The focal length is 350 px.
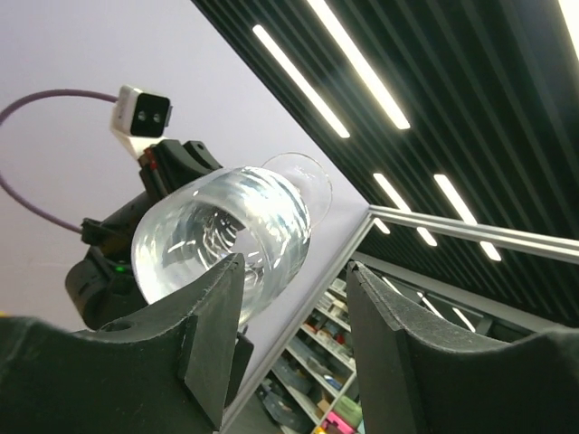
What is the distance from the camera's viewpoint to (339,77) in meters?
2.683

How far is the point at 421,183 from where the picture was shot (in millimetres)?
3135

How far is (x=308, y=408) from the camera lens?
4.268 metres

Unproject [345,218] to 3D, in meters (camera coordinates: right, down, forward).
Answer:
(0.150, -0.006, 1.063)

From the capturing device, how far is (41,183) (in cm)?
68.4

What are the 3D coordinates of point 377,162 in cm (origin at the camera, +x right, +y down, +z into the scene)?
(78.0, -54.8, 334.1)

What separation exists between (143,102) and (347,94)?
8.790 feet

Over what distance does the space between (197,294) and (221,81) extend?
81.2cm

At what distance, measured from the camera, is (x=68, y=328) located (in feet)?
2.455

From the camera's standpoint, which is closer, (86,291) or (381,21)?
(86,291)

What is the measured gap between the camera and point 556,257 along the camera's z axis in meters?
0.639

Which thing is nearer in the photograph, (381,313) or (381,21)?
(381,313)

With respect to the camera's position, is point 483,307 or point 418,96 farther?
point 483,307

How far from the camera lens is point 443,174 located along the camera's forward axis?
2.798 m

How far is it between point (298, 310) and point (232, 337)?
0.932 meters

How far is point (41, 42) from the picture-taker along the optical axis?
2.129 feet

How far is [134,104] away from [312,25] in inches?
96.94

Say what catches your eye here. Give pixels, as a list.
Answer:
- bowl (226, 226)
